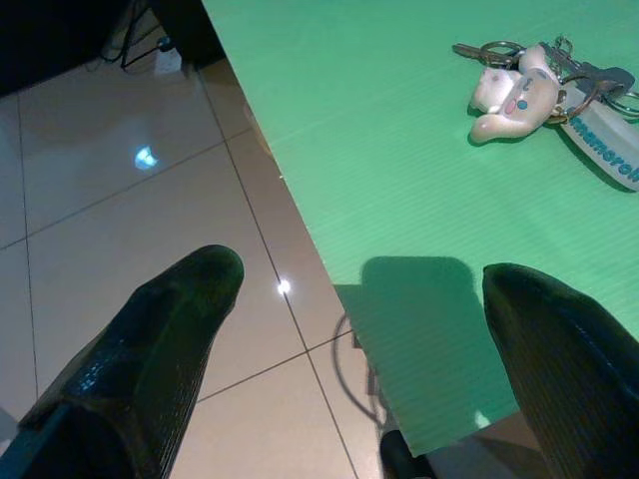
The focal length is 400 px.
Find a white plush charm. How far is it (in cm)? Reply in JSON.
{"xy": [517, 100], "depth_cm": 17.4}
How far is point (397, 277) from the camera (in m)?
0.169
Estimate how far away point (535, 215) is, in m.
0.169
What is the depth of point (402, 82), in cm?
20.9
